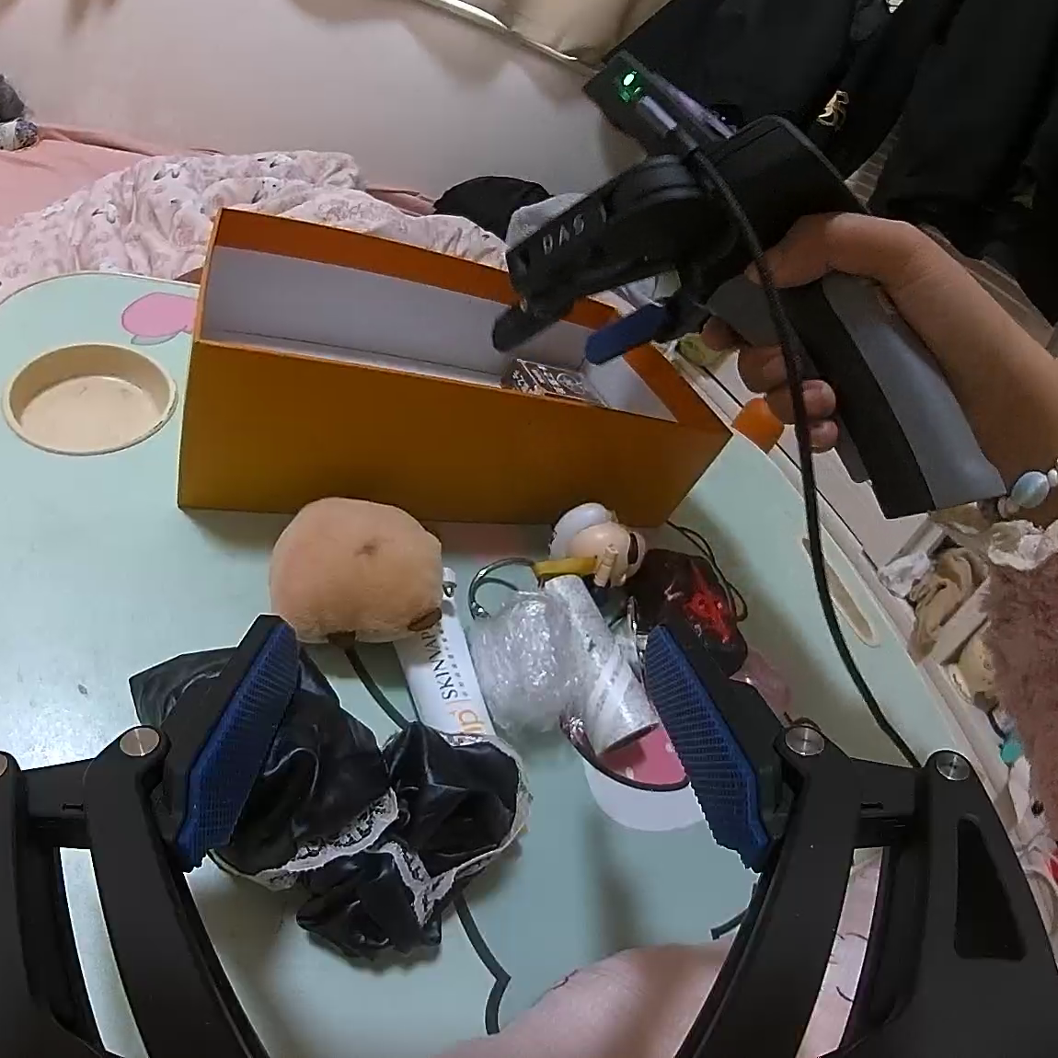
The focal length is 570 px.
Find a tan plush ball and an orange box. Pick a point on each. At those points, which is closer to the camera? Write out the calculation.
Tan plush ball: pixel (362, 571), depth ≈ 15.6 cm
Orange box: pixel (417, 433), depth ≈ 20.5 cm
Comparison: 15.6 < 20.5
Closer to the camera: tan plush ball
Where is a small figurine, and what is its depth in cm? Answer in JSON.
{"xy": [601, 544], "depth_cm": 21.0}
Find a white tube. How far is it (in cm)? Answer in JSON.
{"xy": [444, 672], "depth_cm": 16.6}
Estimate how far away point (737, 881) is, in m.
0.147
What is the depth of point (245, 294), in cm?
27.7
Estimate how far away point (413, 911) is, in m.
0.098
